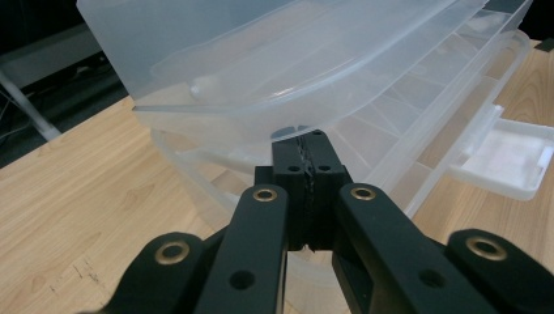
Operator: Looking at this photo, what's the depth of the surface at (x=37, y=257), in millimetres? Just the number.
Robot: 261
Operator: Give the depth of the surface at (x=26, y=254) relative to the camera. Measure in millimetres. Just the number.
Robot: 263
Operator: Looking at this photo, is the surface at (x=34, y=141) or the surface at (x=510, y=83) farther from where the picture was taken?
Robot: surface at (x=34, y=141)
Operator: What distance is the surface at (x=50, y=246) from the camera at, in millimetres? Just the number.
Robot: 267
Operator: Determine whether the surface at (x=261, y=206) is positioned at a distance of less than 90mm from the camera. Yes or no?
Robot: yes
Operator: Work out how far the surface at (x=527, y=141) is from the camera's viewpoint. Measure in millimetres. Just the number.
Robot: 206
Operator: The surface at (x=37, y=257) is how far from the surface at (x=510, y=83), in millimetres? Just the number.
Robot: 595
